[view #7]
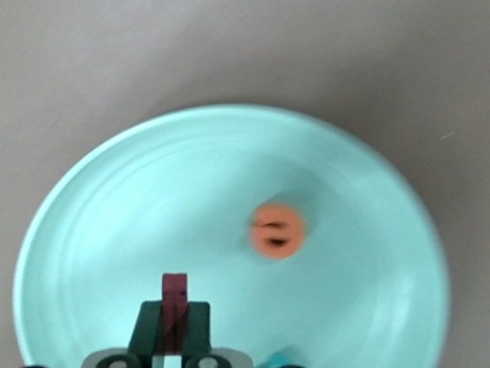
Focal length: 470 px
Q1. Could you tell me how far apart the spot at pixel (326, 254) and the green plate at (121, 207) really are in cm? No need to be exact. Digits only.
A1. 10

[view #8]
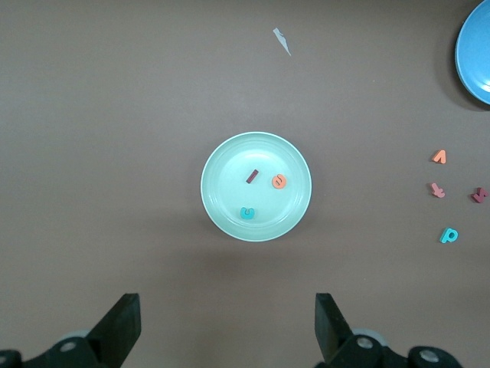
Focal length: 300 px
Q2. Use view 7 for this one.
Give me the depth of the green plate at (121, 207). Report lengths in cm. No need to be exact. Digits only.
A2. 22

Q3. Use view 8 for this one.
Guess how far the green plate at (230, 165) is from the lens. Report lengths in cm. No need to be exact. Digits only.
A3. 54

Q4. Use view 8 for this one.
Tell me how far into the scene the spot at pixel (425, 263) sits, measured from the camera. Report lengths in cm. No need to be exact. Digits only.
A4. 58

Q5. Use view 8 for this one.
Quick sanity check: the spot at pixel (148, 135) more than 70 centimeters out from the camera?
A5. no

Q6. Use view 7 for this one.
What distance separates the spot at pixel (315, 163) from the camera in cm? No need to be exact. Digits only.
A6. 21

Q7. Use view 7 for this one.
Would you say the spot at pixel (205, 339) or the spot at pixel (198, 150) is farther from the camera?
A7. spot at pixel (198, 150)

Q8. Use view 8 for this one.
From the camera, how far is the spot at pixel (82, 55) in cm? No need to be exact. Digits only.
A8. 53

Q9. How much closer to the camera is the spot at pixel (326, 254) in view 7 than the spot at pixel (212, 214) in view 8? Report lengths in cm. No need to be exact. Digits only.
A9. 30

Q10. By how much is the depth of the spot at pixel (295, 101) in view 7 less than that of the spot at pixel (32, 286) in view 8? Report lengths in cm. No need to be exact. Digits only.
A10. 35

